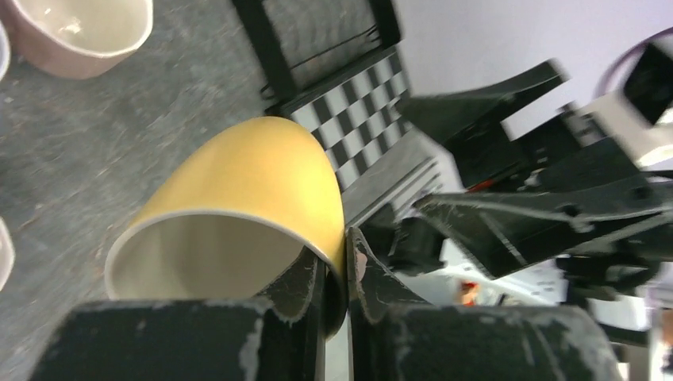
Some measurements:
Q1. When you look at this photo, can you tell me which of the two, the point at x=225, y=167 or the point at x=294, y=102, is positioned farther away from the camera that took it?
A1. The point at x=294, y=102 is farther.

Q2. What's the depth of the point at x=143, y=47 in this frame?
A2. I'd estimate 13.9 inches.

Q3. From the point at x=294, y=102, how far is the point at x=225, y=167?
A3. They're about 14.0 inches apart.

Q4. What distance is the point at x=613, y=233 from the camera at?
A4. Maybe 7.2 inches.

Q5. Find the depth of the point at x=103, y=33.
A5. I'd estimate 11.5 inches.

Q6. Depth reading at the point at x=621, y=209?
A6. 6.8 inches.

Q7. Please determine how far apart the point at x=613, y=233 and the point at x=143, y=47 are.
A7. Around 16.8 inches, point to point.

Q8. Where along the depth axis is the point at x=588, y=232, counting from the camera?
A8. 7.4 inches.

